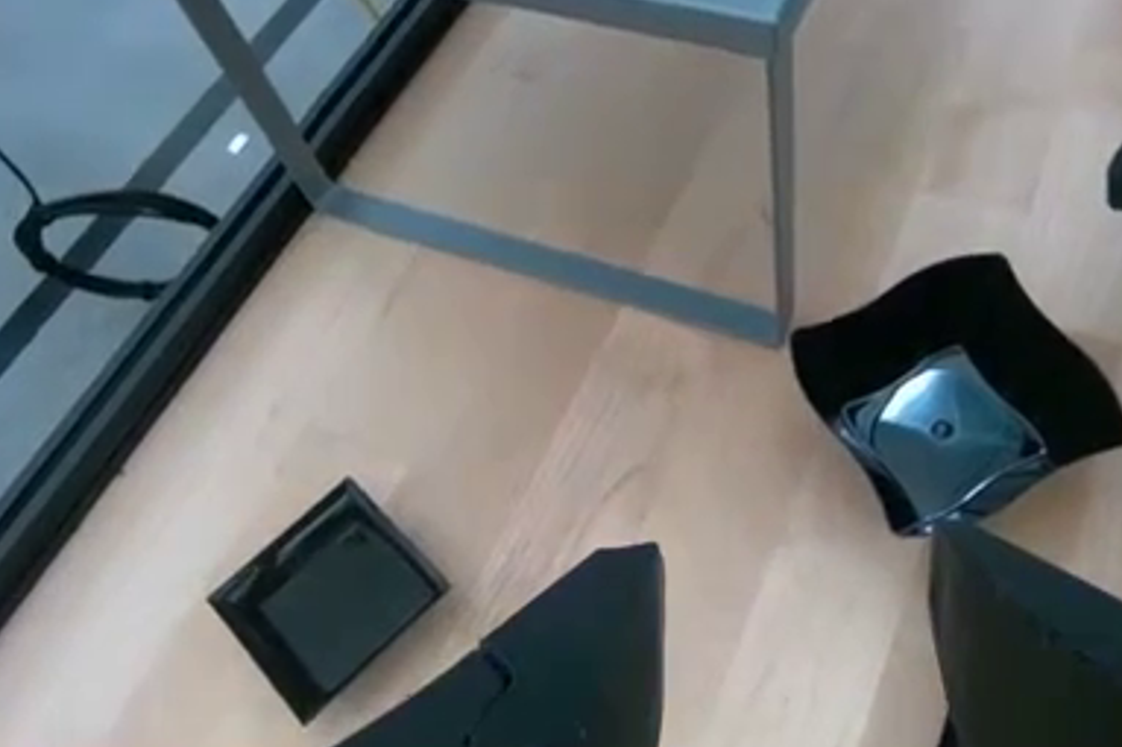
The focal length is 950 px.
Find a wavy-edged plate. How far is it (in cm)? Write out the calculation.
Location: (956, 408)
Endpoints: (903, 280), (1013, 500)
Size in the image = √((1013 - 903)² + (500 - 280)²) = 246 px
Physical size ≈ 8.5 cm
Depth = focal length · physical size / size in the image = 950 · 8.5 / 246 = 32.8 cm
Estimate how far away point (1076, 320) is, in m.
0.359
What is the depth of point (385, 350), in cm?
38.7
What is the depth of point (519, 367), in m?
0.376
